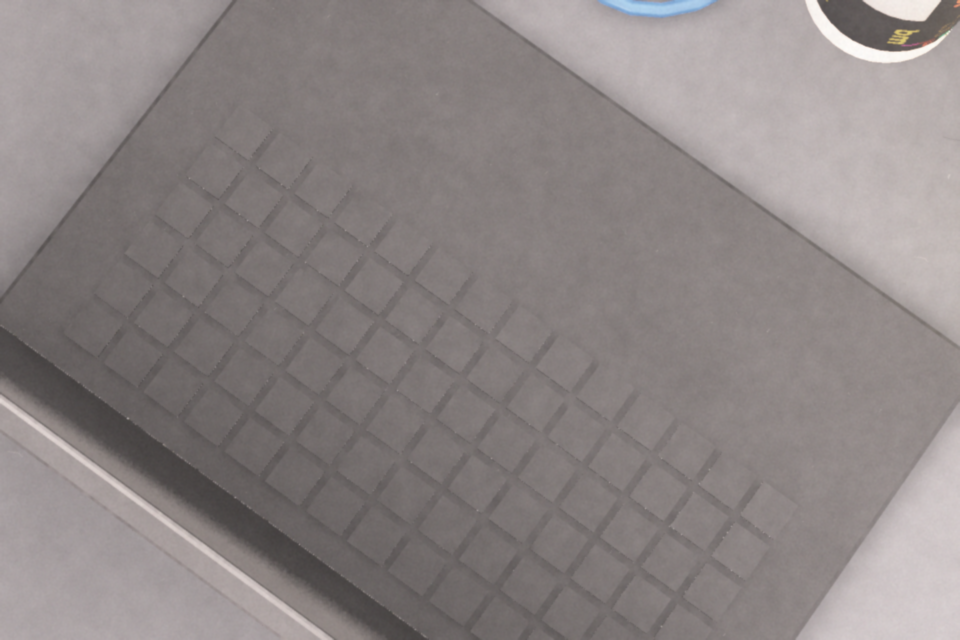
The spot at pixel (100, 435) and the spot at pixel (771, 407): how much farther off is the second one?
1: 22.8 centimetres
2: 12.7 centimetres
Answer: 2
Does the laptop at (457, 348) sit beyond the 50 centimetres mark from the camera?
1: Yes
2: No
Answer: 1
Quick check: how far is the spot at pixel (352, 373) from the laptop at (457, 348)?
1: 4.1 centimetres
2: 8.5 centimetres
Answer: 1
